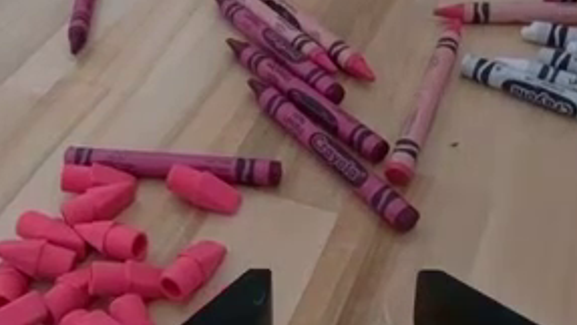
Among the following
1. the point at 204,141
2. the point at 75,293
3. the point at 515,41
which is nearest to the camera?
the point at 75,293

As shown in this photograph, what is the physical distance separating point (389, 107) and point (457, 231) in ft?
0.20

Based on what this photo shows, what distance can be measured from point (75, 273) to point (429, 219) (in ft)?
0.37

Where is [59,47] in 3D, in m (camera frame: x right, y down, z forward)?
(-0.103, -0.052, 0.294)

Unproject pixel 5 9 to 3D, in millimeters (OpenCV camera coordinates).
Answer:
(-138, -75, 319)

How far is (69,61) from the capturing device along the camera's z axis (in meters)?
0.29

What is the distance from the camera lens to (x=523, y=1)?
0.950ft

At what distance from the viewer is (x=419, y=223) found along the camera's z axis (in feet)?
0.69

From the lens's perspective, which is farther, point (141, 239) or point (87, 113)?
point (87, 113)

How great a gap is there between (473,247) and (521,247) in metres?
0.01

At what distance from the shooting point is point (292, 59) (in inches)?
10.43

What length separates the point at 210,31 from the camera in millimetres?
294

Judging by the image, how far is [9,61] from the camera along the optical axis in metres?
0.29

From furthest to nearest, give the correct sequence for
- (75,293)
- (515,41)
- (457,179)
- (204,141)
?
1. (515,41)
2. (204,141)
3. (457,179)
4. (75,293)

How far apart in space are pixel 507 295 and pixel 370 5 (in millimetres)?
156

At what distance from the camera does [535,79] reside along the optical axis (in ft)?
0.80

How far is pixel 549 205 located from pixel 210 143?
12.1cm

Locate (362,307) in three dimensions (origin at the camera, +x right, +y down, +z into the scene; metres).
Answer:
(0.022, 0.043, 0.192)

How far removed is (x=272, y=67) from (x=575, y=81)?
115 millimetres

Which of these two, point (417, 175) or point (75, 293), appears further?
point (417, 175)

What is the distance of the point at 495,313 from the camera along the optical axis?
0.09 m

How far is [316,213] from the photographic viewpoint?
21.7 centimetres
